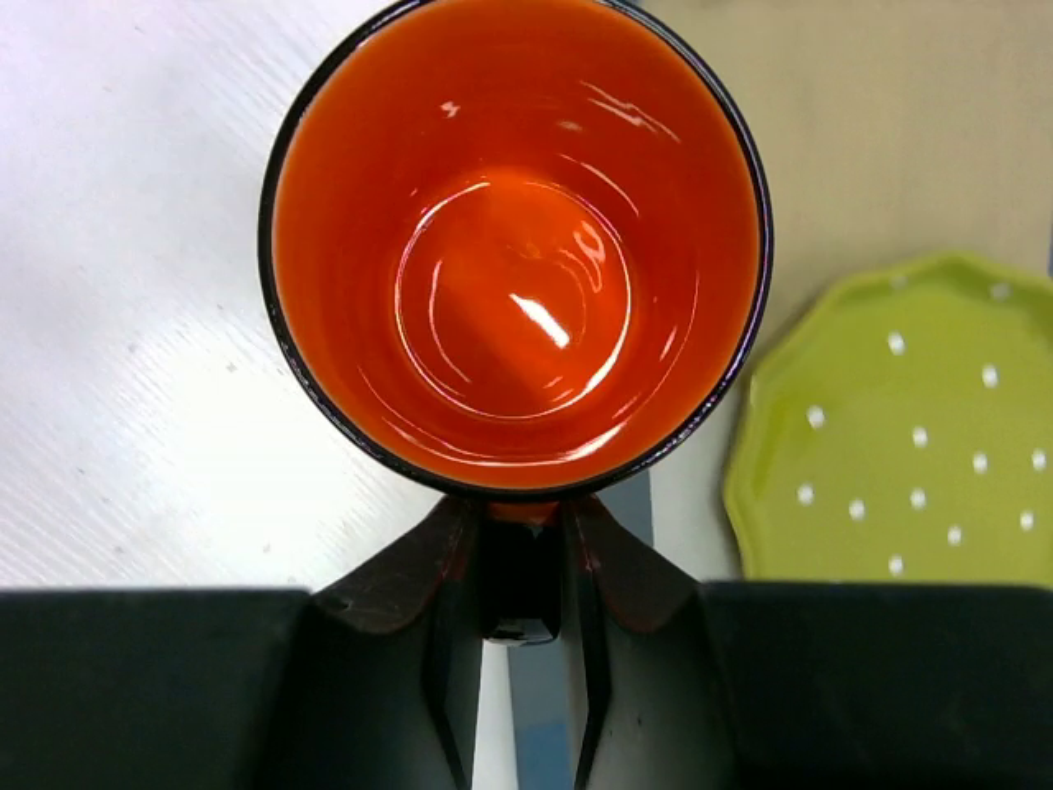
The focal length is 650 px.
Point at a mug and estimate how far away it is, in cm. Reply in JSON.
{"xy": [517, 206], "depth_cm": 17.0}
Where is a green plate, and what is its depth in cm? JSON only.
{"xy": [894, 453], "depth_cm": 28.8}
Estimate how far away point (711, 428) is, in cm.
28.1
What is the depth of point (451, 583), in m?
0.082
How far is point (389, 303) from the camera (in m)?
0.163
